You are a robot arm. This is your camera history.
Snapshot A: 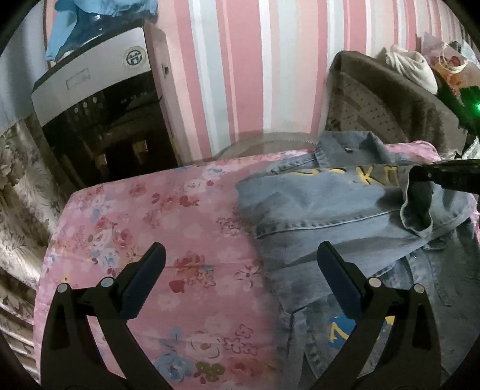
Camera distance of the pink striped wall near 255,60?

55.3 cm.

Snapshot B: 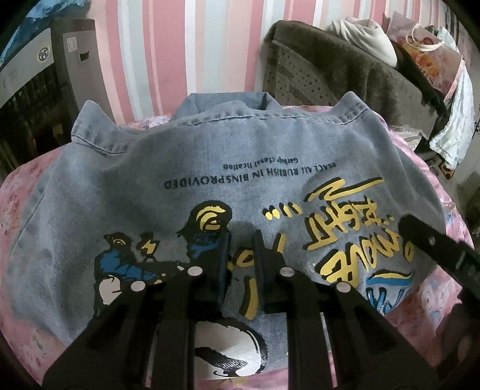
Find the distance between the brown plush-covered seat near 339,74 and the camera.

33.2 cm.

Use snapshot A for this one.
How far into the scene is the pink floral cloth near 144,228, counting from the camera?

22.7 cm.

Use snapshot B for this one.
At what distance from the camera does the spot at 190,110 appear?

22.8 cm.

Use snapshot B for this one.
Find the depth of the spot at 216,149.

15.4 cm.

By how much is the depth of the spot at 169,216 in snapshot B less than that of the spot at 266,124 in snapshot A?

63.7 cm.

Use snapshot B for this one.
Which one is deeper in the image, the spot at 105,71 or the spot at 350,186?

The spot at 105,71.

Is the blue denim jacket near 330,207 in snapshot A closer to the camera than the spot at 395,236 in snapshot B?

No.

